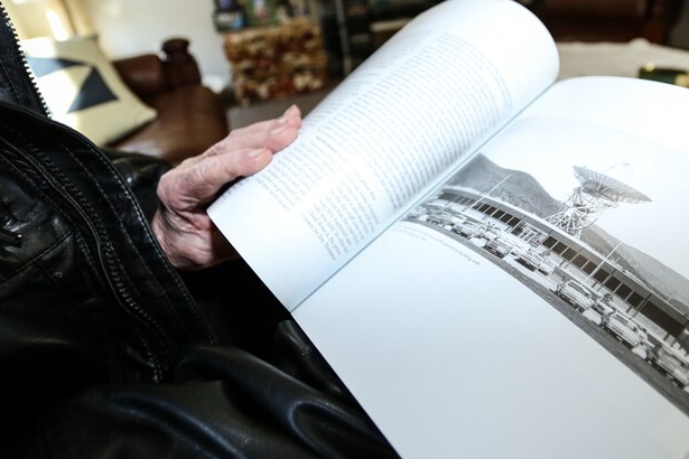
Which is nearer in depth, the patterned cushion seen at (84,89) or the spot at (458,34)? The spot at (458,34)
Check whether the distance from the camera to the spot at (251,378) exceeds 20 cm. Yes
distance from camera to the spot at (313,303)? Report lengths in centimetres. 39 cm
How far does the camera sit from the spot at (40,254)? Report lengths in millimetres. 352 mm
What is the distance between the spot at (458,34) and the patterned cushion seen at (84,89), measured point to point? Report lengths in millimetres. 1077 mm
